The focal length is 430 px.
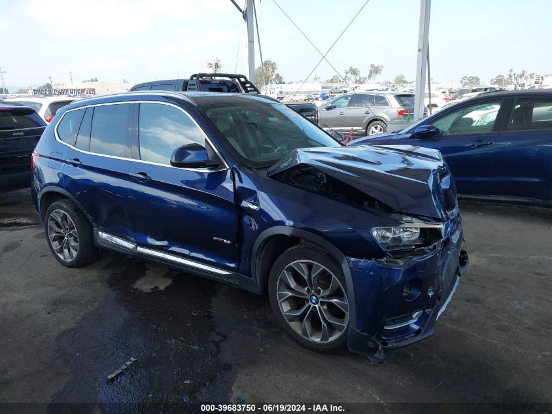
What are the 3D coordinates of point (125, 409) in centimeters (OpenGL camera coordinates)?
(-85, -114, -243)

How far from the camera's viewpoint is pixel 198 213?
10.5 ft

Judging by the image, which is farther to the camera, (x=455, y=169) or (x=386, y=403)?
(x=455, y=169)

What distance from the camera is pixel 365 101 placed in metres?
13.8

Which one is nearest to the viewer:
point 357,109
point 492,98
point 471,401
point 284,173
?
point 471,401

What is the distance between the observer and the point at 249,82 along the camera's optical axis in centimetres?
1027

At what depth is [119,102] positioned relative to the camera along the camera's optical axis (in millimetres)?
3897

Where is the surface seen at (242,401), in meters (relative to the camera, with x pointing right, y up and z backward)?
(-0.19, -1.12, -2.47)

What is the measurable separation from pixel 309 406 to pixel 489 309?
1807 mm

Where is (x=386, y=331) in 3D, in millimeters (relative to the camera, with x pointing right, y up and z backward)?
(649, -728, -2512)

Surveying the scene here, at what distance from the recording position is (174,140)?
3449 millimetres

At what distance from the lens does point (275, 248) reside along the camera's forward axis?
296 centimetres

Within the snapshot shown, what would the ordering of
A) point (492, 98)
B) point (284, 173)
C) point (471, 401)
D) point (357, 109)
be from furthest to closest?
point (357, 109) > point (492, 98) > point (284, 173) > point (471, 401)

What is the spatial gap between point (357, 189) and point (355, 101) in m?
12.0

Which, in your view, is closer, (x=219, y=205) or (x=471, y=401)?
(x=471, y=401)

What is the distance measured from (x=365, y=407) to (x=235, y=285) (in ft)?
4.12

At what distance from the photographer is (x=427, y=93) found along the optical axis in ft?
83.0

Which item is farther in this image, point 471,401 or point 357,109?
point 357,109

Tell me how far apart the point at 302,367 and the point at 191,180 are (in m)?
1.54

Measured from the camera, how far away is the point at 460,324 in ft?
10.4

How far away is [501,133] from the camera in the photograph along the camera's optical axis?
219 inches

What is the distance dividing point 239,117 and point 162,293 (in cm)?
170

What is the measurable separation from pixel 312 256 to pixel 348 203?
402mm
